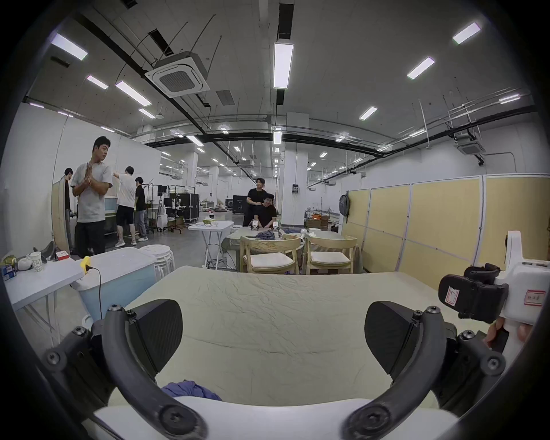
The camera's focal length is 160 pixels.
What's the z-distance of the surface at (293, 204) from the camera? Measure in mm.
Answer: 6991 millimetres.
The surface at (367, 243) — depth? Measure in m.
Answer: 2.42 metres.
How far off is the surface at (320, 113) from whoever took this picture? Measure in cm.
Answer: 622 centimetres.
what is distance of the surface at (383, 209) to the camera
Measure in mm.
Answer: 2082 millimetres.
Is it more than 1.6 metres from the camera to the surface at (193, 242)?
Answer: Yes.
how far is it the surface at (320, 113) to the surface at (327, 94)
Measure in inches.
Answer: 60 inches.
